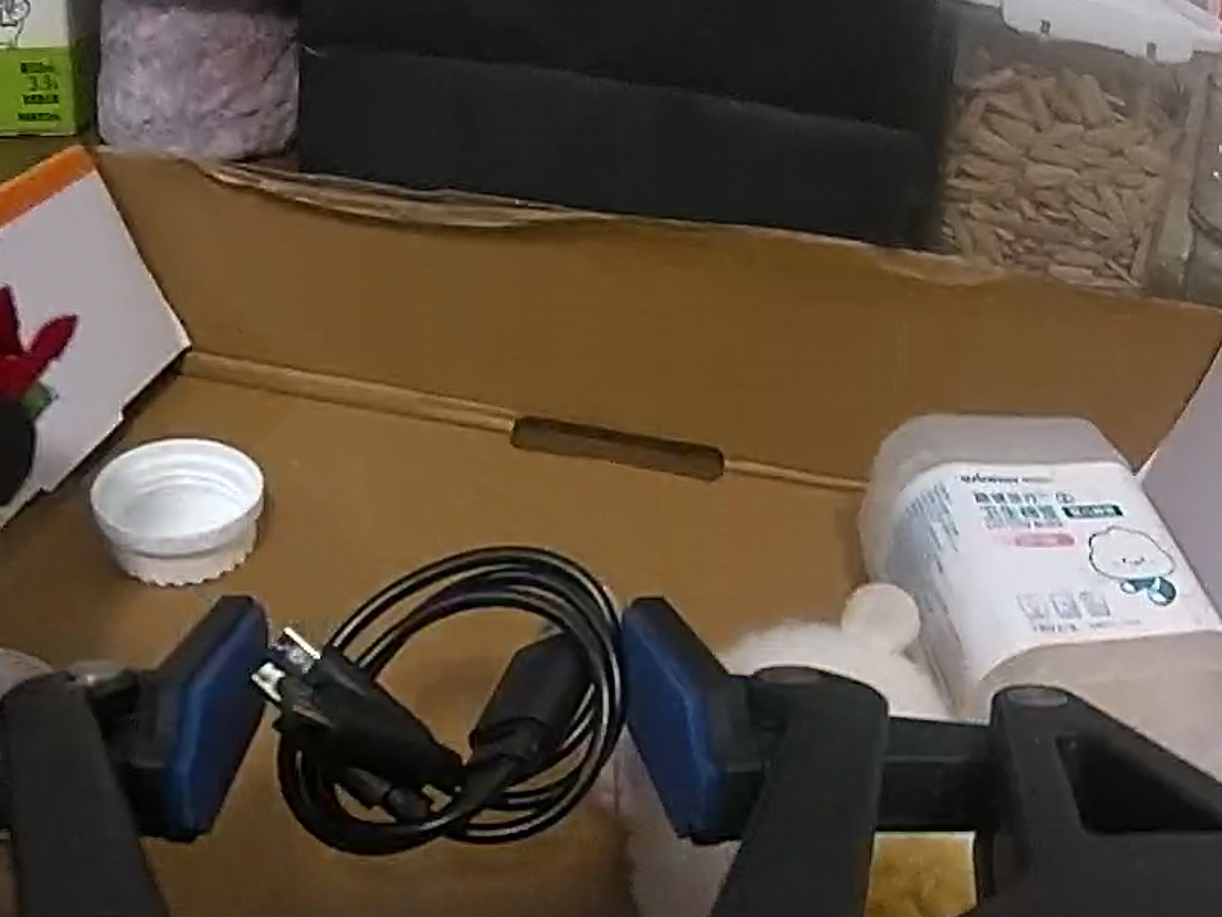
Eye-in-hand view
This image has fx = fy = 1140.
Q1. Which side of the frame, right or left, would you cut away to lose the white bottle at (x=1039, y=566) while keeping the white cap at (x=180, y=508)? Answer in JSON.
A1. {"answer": "right"}

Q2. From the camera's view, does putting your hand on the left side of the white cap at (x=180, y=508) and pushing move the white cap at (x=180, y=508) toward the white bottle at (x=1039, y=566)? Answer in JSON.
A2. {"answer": "yes"}

